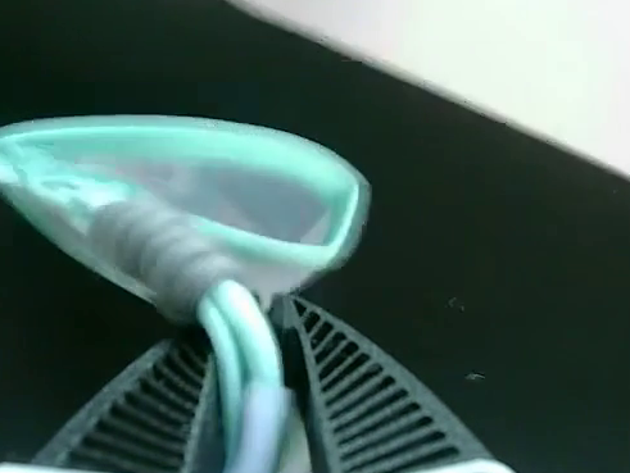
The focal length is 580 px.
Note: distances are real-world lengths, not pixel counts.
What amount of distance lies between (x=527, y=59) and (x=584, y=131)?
7.8cm

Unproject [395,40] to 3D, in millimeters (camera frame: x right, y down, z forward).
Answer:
(60, -145, 428)

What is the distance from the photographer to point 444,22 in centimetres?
40.3

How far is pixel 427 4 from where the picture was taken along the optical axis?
396 mm

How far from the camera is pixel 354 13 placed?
41.9cm

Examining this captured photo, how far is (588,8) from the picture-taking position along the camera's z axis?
1.192ft

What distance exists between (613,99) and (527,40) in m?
0.077

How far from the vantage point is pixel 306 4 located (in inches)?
16.71

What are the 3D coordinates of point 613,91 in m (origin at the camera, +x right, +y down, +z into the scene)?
(0.206, -0.100, 0.407)

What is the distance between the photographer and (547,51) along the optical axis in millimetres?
398

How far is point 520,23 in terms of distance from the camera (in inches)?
15.21

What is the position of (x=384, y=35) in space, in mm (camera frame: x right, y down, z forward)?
(51, -148, 427)

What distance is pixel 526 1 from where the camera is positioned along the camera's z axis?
0.372 meters

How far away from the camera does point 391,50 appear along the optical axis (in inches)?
17.22
